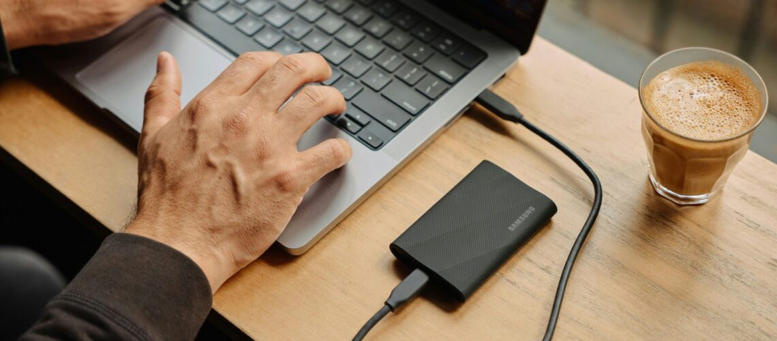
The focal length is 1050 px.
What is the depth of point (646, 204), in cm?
64.0
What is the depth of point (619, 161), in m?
0.660
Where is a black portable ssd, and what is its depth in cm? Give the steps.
Position in the image: (474, 229)
Endpoints: (415, 267), (536, 190)
Apparent size = √((536 − 415)² + (267 − 190)²) = 143 px
Real size ≈ 8.3 cm
Depth = focal length × real size / apparent size = 1050 × 8.3 / 143 = 60.9 cm
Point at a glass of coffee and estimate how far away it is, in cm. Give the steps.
Position in the image: (698, 121)
Endpoints: (679, 202), (713, 50)
Apparent size = √((713 − 679)² + (202 − 50)²) = 156 px
Real size ≈ 8.9 cm
Depth = focal length × real size / apparent size = 1050 × 8.9 / 156 = 59.9 cm
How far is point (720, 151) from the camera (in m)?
0.588
